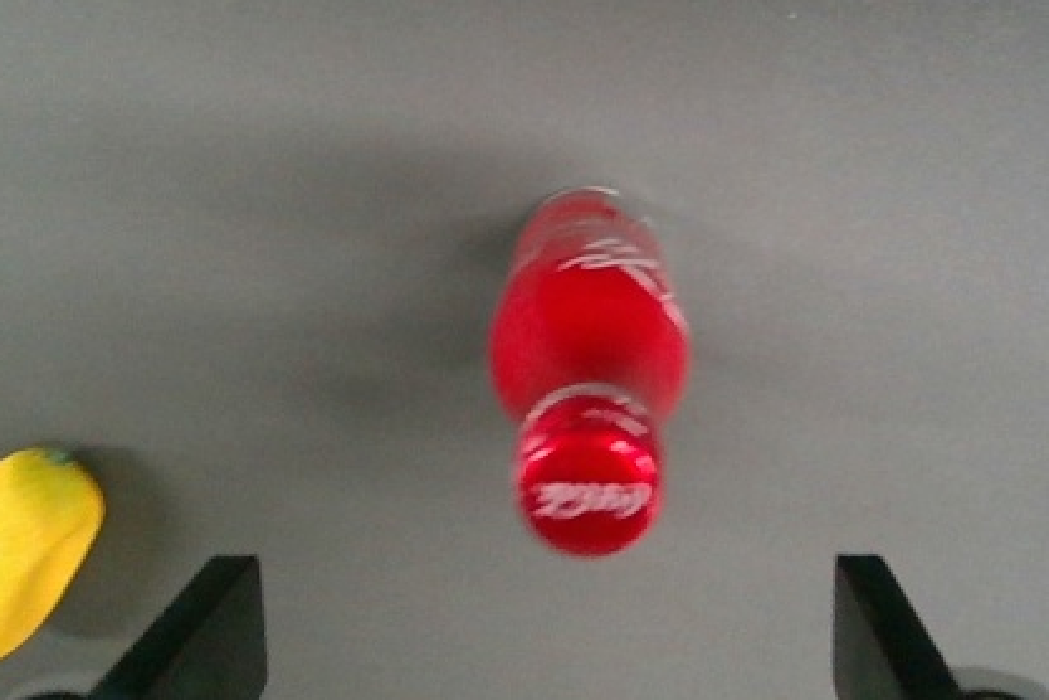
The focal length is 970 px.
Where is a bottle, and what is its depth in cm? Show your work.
Location: (589, 328)
Edges: (491, 372), (685, 372)
Span in the image = 685 − 491 = 194 px
Real span ≈ 4.5 cm
Depth = focal length × real span / span in the image = 970 × 4.5 / 194 = 22.5 cm
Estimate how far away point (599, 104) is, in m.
0.33
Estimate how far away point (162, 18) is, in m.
0.32
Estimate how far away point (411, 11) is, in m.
0.33
